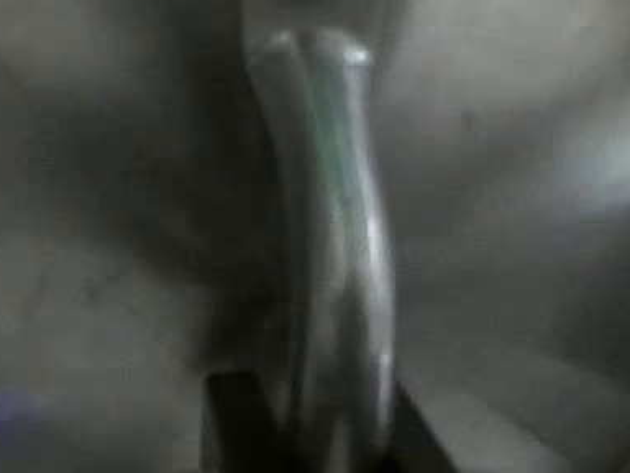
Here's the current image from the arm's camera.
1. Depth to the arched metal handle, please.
Close to 14.5 cm.
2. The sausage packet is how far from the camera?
No sausage packet in view, so I can't say.
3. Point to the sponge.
I can't find the sponge in this picture.
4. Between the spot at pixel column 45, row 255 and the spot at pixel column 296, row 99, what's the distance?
Around 4.3 cm, point to point.
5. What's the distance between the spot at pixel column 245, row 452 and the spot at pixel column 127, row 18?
Best guess: 5.8 cm.
